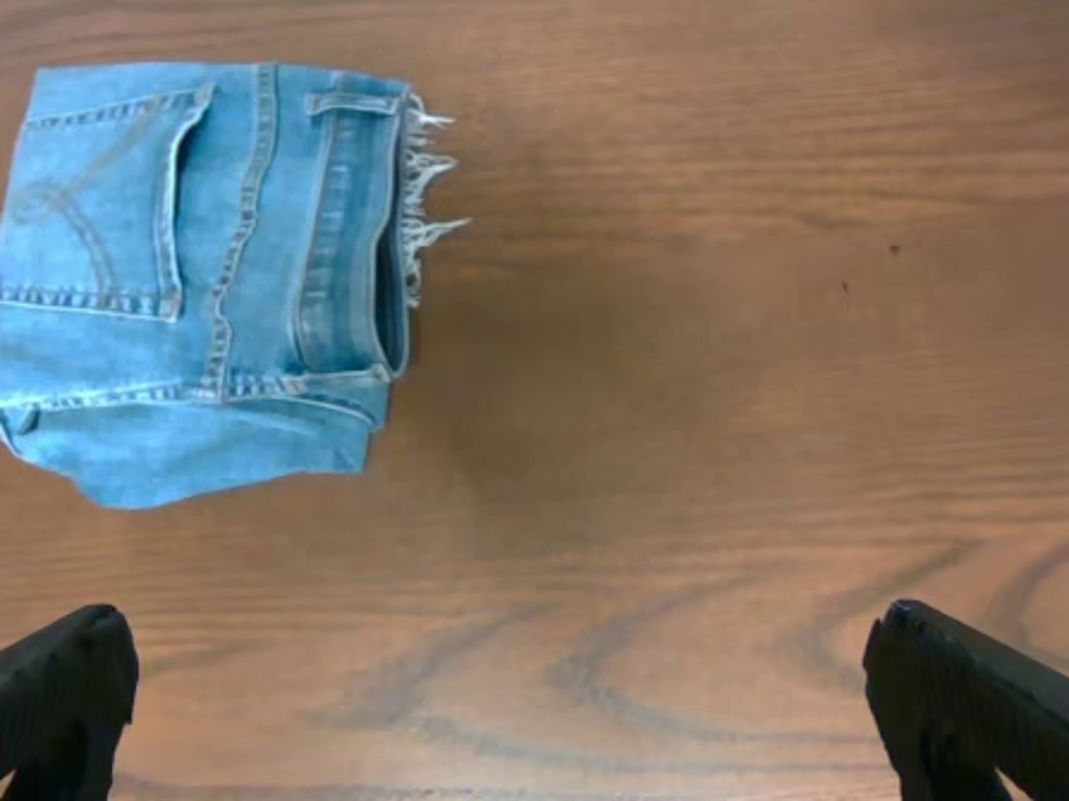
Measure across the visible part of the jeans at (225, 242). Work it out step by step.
True span ≈ 23.9 cm
Edges: (172, 501), (262, 66)
Span in the image = √((262 - 172)² + (501 - 66)²) = 444 px
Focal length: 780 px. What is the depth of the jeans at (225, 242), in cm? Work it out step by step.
Distance from the camera = focal length · true span / span in the image = 780 · 23.9 / 444 = 42.0 cm
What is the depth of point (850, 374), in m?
0.41
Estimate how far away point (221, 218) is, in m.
0.40
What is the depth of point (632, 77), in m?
0.48
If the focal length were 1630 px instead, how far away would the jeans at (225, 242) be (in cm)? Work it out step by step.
Distance from the camera = focal length · true span / span in the image = 1630 · 23.9 / 444 = 87.7 cm
